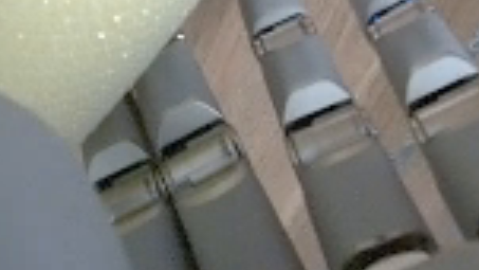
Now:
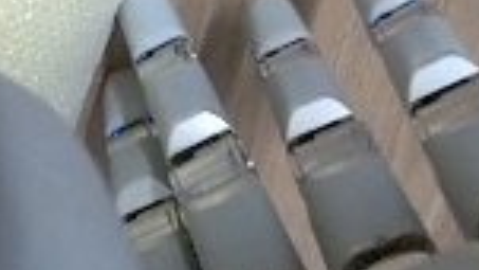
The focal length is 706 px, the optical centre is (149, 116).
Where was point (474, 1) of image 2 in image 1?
out of view
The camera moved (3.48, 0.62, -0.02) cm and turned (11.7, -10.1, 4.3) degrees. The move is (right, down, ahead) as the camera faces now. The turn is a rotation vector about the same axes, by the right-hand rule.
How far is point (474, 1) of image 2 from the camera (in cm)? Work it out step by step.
In image 1: out of view, so can't triangulate
Depth ≈ 26.3 cm
